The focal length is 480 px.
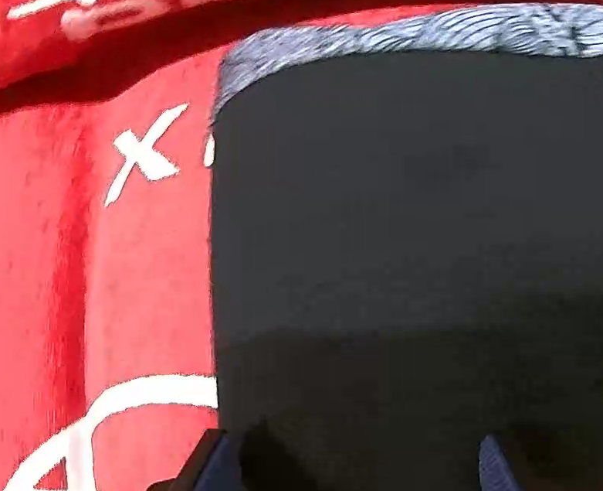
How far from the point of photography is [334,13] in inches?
11.19

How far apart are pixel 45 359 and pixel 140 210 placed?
10.1 cm

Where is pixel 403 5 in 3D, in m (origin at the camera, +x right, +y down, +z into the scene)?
(0.061, -0.159, 0.280)

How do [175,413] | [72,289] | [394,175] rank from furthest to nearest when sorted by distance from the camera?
1. [72,289]
2. [175,413]
3. [394,175]

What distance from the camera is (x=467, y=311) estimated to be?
0.126 m

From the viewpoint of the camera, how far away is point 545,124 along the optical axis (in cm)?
14.8

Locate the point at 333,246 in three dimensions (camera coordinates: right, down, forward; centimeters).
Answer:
(0.9, 0.0, 14.1)

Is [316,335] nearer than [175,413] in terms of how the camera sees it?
Yes

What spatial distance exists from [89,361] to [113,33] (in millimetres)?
200

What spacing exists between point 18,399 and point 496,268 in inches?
9.90

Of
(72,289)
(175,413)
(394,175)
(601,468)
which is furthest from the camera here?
(72,289)

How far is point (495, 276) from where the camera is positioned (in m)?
0.128

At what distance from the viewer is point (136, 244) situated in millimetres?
254

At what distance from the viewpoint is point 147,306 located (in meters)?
0.233

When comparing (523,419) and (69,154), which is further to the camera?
(69,154)

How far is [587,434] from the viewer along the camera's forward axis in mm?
109

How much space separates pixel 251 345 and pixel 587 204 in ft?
0.376

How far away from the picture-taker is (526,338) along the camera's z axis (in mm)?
121

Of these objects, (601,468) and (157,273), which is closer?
(601,468)

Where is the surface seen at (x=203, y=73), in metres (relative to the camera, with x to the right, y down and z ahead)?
(-0.063, -0.110, 0.286)

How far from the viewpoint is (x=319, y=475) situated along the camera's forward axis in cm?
11.9

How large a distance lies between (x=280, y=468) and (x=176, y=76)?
10.05 inches

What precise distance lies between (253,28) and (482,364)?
255mm
